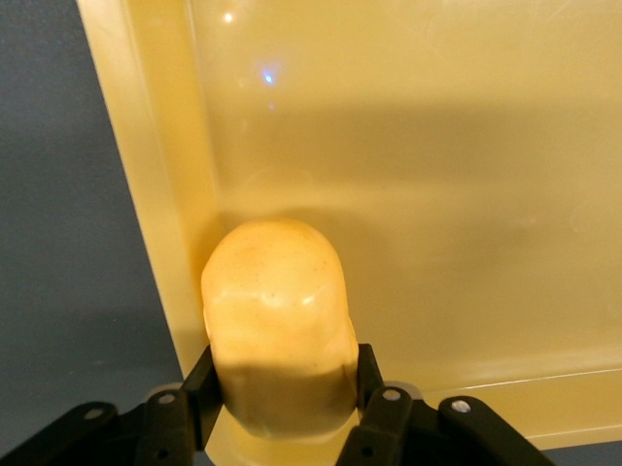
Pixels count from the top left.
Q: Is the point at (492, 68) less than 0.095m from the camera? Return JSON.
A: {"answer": false}
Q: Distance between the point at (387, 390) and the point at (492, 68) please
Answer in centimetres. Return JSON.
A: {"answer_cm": 12.5}
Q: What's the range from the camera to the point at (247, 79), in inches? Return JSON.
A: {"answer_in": 5.4}
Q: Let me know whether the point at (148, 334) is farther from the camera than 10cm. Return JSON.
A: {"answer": true}
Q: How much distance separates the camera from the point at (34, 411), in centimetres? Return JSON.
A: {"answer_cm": 19.8}
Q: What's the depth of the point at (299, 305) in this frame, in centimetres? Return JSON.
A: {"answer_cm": 12.1}
